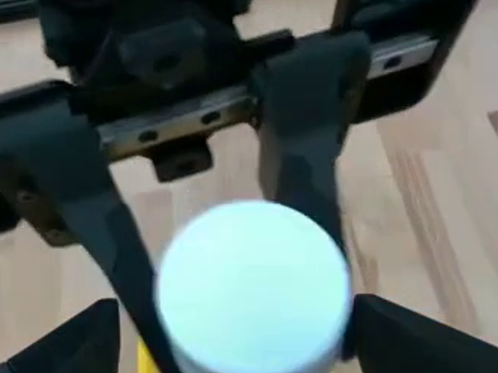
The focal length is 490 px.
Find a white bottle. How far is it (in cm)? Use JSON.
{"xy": [252, 291], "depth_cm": 8.9}
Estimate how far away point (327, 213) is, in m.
0.123
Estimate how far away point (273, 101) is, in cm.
12.7
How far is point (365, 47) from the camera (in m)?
0.126
